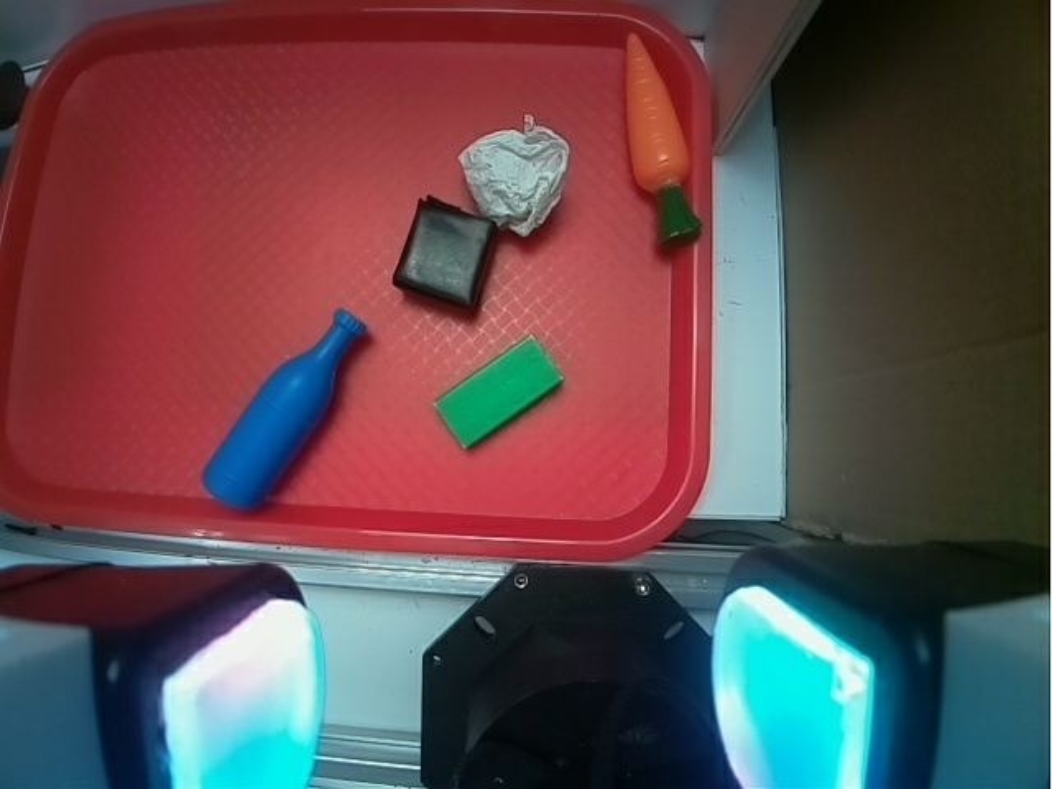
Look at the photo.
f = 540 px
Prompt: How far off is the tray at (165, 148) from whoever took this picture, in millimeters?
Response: Close to 304 mm.

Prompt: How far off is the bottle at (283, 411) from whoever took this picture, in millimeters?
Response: Close to 262 mm.

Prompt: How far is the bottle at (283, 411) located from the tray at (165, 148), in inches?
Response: It comes to 7.2 in.

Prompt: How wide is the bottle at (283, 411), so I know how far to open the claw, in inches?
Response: Maybe 1.3 in.

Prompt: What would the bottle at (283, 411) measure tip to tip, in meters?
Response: I'd guess 0.111 m.

